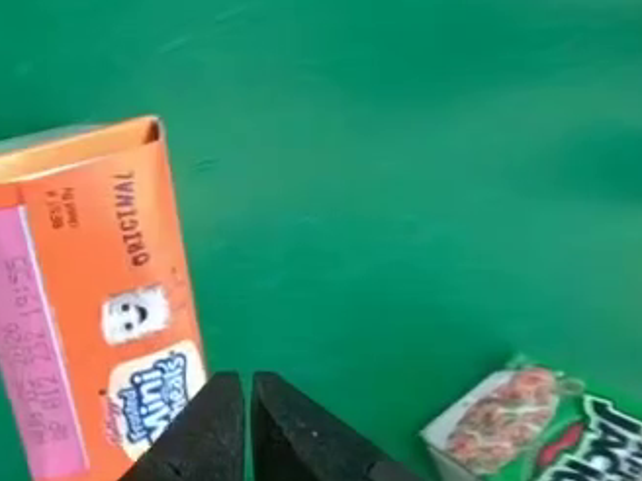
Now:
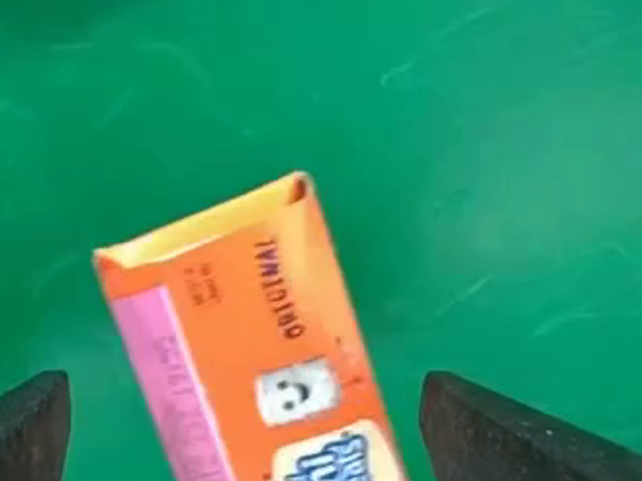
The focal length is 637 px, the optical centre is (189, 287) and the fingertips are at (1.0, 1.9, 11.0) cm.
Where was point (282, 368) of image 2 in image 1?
[127, 291]
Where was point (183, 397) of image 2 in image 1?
[30, 318]
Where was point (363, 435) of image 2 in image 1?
[184, 353]
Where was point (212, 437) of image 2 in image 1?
[55, 355]
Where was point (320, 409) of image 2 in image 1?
[154, 330]
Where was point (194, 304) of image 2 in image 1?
[53, 226]
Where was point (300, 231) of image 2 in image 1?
[152, 169]
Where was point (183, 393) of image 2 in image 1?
[30, 314]
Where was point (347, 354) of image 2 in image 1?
[179, 283]
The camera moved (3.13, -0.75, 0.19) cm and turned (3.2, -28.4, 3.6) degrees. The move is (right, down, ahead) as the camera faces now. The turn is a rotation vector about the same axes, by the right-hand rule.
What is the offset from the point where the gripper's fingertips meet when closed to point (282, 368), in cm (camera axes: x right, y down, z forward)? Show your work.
In image 1: (127, 291)
Lens distortion: small
Corrected for the turn = (127, 291) rotated by (-3.2, 28.4, -3.6) degrees = (459, 323)
Disparity in x = 459 − 282 = 177 px
Pixels from centre = 459 − 189 = 270 px
Depth = (focal length × move right − pixels from centre × move ahead) ÷ disparity = (637 × 3.13 − 270 × 0.19) ÷ 177 = (1993.81 − 51.3) ÷ 177 = 1942.51 ÷ 177 = 11.0 cm
Right of the camera = (x − centre x) × depth ÷ focal length = (282 − 189) × 11.0 ÷ 637 = 1.6 cm
Down from the camera = (y − centre y) × depth ÷ focal length = (368 − 287) × 11.0 ÷ 637 = 1.4 cm
Offset = (right, down, depth) − fingertips = (1.6, 1.4, 11.0) − (1.0, 1.9, 11.0) = (0.6, -0.5, 0.0) cm
Is that point where the fingertips would close? yes
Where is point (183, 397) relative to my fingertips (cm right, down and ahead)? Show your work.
In image 1: (30, 318)
Lens distortion: small
Corrected for the turn = (30, 318) rotated by (-3.2, 28.4, -3.6) degrees = (356, 354)
Disparity in x = 356 − 183 = 173 px
Pixels from centre = 356 − 189 = 167 px
Depth = (focal length × move right − pixels from centre × move ahead) ÷ disparity = (637 × 3.13 − 167 × 0.19) ÷ 173 = (1993.81 − 31.73) ÷ 173 = 1962.08 ÷ 173 = 11.3 cm
Right of the camera = (x − centre x) × depth ÷ focal length = (183 − 189) × 11.3 ÷ 637 = -0.1 cm
Down from the camera = (y − centre y) × depth ÷ focal length = (397 − 287) × 11.3 ÷ 637 = 2.0 cm
Offset = (right, down, depth) − fingertips = (-0.1, 2.0, 11.3) − (1.0, 1.9, 11.0) = (-1.1, 0.1, 0.3) cm
Is that point where the fingertips would close? yes
